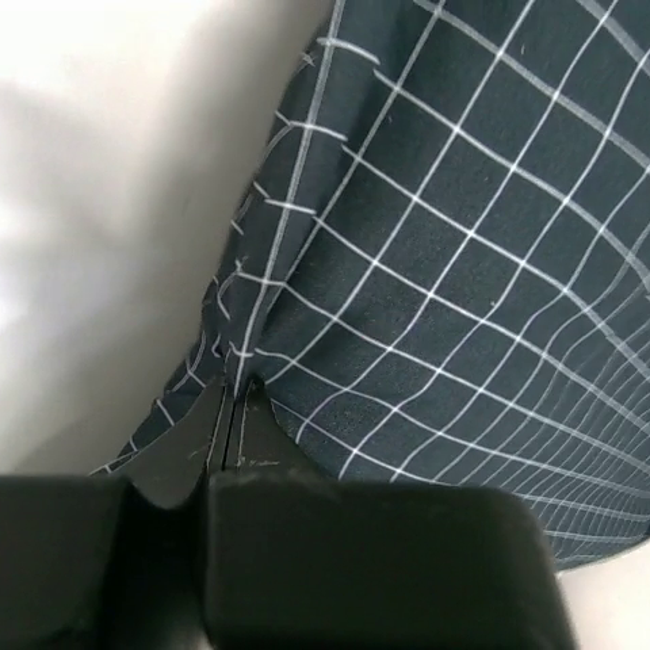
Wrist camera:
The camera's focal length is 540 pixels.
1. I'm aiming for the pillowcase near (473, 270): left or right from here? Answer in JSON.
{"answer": "right"}
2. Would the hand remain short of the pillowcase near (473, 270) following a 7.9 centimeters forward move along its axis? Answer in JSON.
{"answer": false}
